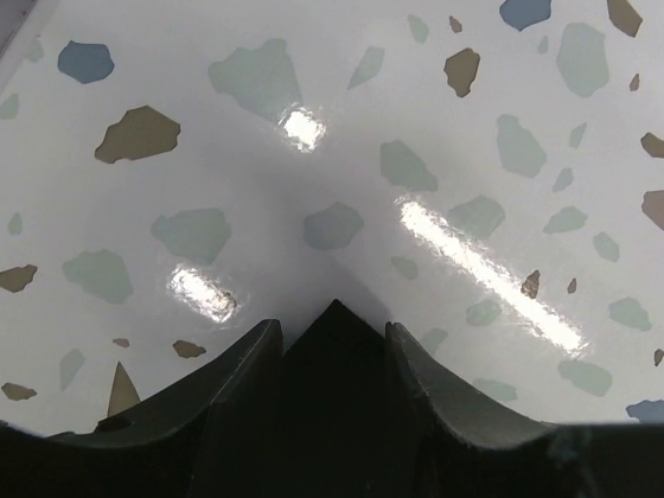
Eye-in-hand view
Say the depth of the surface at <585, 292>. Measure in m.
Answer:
0.149 m
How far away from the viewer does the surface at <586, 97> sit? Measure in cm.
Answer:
13.9 cm
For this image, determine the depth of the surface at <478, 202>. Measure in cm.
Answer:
14.5 cm
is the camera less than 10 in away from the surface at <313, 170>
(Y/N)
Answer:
Y
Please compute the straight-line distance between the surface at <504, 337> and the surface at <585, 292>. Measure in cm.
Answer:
3.1 cm
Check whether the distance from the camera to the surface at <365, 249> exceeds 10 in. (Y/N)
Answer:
N
